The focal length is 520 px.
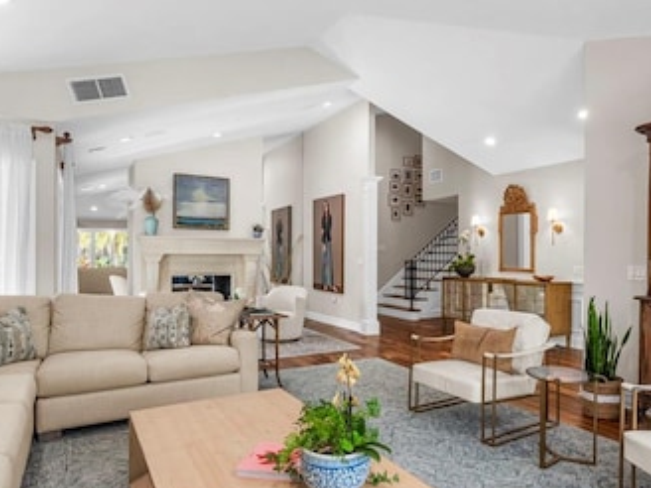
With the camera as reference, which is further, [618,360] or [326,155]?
[326,155]

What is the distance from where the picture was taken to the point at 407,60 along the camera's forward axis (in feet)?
16.8

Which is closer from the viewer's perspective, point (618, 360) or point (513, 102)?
point (618, 360)

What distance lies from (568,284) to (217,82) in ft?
16.0

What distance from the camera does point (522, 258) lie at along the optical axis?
7.36 m

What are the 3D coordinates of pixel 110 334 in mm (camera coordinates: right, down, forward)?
(-1600, 692, 4021)

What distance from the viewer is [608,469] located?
2735 mm

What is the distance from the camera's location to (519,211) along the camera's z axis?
740 centimetres

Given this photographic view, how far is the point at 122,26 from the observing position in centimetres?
383

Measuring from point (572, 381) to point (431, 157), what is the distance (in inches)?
267

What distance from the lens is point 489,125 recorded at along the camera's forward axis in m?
6.13

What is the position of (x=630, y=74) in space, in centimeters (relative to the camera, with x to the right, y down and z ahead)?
(225, -124, 372)

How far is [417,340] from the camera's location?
3714 millimetres

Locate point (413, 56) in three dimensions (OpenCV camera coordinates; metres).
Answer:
(0.87, -1.77, 5.00)

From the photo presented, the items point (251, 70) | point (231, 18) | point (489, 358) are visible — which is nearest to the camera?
point (489, 358)

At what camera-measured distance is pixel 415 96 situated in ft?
19.4

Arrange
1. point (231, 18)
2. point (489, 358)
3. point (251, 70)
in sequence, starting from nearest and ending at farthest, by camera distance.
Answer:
point (489, 358) → point (231, 18) → point (251, 70)

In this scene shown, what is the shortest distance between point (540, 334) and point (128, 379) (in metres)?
2.82

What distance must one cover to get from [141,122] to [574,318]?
5611 millimetres

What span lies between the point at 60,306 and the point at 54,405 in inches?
36.1

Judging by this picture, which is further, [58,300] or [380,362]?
[380,362]

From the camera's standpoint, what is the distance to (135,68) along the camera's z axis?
471 cm

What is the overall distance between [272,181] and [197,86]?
618 centimetres
